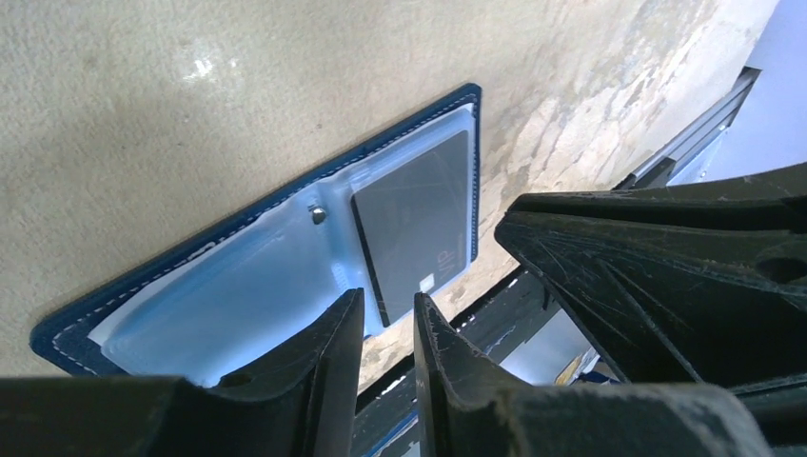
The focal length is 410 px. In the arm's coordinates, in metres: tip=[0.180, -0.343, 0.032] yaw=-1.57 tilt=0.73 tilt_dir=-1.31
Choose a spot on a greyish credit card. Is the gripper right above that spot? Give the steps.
Greyish credit card: pixel (413, 205)
Spot straight below the gripper: (353, 268)
Error right in the image ≈ 0.031 m
Error up in the image ≈ 0.016 m
Image right, in the arm's axes = (cos(yaw), sin(yaw)) = (cos(-1.57), sin(-1.57)) = (0.001, -1.000)
Image up, in the arm's axes = (-sin(yaw), cos(yaw)) = (1.000, 0.001)
Move = error right × image right + error up × image up = 0.031 × (0.001, -1.000) + 0.016 × (1.000, 0.001) = (0.016, -0.031) m
New position = tip + move = (0.180, -0.343) + (0.016, -0.031) = (0.196, -0.374) m
Length of the move = √(0.016² + (-0.031)²) = 0.035 m
Lined up (within 0.02 m)? 0.035 ≥ 0.02, so no
